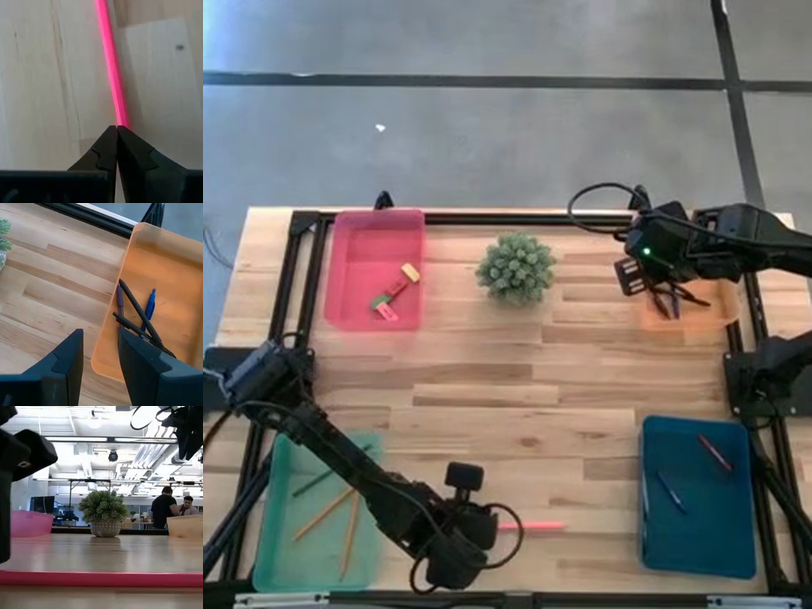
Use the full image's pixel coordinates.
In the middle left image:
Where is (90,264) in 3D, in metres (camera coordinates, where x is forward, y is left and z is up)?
(0.358, 0.023, 0.079)

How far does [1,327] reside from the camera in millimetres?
313

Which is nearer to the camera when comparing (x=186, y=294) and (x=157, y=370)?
(x=157, y=370)

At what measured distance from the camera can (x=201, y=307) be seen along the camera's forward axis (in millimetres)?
372

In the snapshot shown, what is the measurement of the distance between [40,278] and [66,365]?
11.94 inches

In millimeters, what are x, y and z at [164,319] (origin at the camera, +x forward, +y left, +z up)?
(360, -120, -29)

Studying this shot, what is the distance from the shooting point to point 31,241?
1.143 feet

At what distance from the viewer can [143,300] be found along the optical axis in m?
0.360

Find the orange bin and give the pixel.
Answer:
[172,299]

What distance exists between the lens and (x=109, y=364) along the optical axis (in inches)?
13.00

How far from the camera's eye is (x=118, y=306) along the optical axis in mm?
348

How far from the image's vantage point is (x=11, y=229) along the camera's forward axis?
0.346 meters

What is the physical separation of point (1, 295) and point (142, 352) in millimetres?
320

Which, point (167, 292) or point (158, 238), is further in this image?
point (167, 292)

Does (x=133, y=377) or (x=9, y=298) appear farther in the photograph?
(x=9, y=298)

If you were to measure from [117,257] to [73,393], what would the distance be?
0.328 metres

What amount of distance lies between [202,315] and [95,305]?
209 millimetres

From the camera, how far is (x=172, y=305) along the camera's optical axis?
366 millimetres
